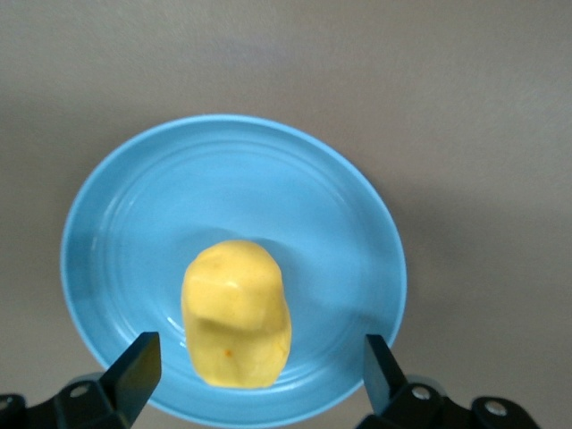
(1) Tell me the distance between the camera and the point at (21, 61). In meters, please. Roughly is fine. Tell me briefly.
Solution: 0.19 metres, roughly.
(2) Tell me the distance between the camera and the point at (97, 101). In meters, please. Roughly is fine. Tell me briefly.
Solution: 0.20 metres, roughly.
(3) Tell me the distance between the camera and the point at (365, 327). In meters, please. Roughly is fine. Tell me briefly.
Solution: 0.21 metres, roughly.
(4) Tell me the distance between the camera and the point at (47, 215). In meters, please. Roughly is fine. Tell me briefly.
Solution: 0.22 metres, roughly.
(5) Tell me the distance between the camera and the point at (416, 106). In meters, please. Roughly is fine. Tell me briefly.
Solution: 0.19 metres, roughly.
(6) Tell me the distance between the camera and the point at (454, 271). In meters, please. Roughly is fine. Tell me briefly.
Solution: 0.22 metres, roughly.
